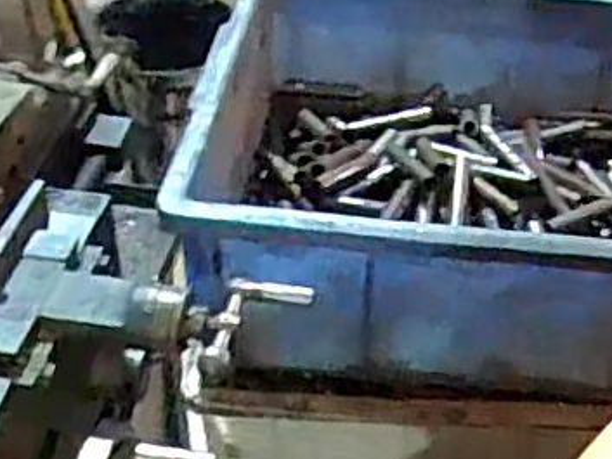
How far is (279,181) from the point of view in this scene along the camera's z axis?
33.09 inches

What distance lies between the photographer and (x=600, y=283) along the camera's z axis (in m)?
0.651

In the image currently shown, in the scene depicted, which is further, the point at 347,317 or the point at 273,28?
the point at 273,28

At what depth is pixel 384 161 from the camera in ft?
2.736

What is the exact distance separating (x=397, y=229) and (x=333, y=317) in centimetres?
11.6

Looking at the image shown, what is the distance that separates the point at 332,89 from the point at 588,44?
0.836 feet

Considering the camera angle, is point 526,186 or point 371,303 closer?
point 371,303

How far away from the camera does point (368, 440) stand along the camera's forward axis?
814 mm

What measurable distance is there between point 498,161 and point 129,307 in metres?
0.386

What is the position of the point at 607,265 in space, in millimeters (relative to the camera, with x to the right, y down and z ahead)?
(200, 25, 630)

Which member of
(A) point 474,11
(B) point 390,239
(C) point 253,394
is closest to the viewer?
(B) point 390,239

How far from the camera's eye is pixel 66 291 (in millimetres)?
592

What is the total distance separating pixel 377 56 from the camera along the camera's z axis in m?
0.920

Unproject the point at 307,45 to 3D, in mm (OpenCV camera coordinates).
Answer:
(2, -175, 918)

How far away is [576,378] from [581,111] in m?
0.308

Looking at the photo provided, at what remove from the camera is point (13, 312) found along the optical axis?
0.589 meters

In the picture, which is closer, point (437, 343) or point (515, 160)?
point (437, 343)

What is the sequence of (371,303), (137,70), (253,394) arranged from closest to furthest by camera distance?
1. (371,303)
2. (253,394)
3. (137,70)

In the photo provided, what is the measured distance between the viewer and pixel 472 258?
0.643 metres

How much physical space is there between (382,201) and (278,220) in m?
0.181

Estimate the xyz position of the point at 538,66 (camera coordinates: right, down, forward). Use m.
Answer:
(0.223, -0.156, 0.905)

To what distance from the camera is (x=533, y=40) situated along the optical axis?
35.05 inches

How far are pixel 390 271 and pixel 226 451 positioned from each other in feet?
0.899
